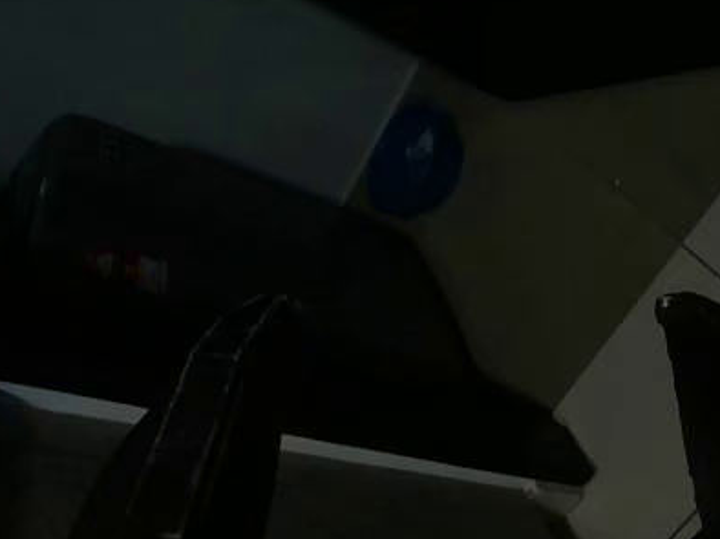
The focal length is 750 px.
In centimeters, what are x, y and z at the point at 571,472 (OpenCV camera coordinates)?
(30.8, 29.4, 107.3)

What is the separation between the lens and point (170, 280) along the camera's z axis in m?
1.138

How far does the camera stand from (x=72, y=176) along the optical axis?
1225mm

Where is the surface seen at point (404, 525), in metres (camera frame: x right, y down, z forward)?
(0.054, 0.298, 0.883)

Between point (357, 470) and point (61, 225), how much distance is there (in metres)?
0.568

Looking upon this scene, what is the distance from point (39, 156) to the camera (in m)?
1.306

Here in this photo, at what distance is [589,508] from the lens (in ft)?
3.540

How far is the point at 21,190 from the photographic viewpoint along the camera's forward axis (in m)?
1.302

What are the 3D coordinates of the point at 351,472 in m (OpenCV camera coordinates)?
(-0.008, 0.243, 0.913)

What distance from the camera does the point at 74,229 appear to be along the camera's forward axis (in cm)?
112.8

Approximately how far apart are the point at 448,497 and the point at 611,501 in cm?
26.9

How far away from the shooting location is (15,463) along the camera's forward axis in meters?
0.720

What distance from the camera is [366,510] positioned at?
0.876 m

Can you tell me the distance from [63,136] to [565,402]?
959 millimetres

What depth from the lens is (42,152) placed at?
4.259 ft

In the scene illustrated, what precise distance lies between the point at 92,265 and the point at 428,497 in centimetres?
56.1
